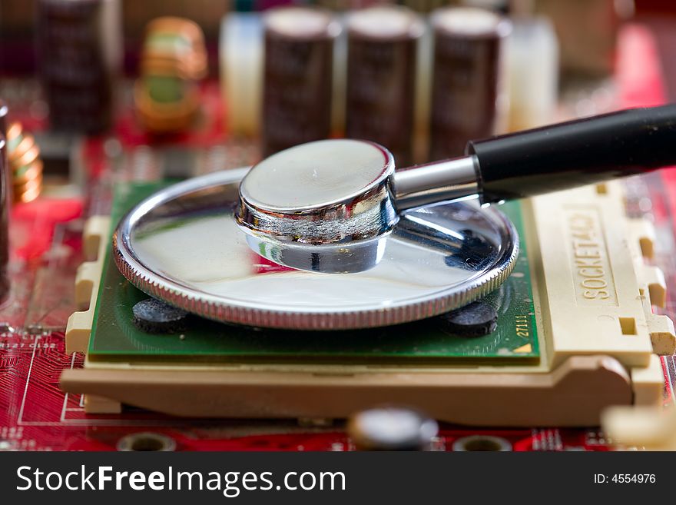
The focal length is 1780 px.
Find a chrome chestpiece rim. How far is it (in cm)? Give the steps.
Location: (273, 294)
Edge pixels: (116, 254), (509, 270)
Apparent span = √((509 - 116)² + (270 - 254)²) = 393 px
Real span ≈ 4.4 cm
Distance from the camera = focal length × real span / apparent span = 1780 × 4.4 / 393 = 19.9 cm
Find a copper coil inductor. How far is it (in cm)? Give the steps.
Location: (24, 164)
Edge pixels: (17, 122), (29, 201)
Apparent span = √((29 - 17)² + (201 - 122)²) = 80 px
Real span ≈ 1.0 cm
Distance from the camera = focal length × real span / apparent span = 1780 × 1.0 / 80 = 22.2 cm
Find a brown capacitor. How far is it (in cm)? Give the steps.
Location: (383, 78)
Edge pixels: (383, 5), (399, 165)
Apparent span = √((399 - 383)² + (165 - 5)²) = 161 px
Real span ≈ 2.3 cm
Distance from the camera = focal length × real span / apparent span = 1780 × 2.3 / 161 = 25.4 cm
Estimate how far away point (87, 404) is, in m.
0.20
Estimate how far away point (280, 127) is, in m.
0.26
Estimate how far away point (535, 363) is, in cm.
19.4
